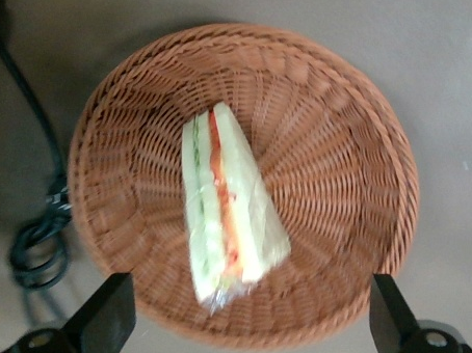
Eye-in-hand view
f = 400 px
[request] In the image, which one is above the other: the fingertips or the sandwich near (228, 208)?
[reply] The sandwich near (228, 208).
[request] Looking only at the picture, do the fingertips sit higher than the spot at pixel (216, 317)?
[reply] Yes.
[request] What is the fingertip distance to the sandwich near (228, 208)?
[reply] Roughly 133 mm.
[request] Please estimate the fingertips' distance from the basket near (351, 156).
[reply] About 212 mm.
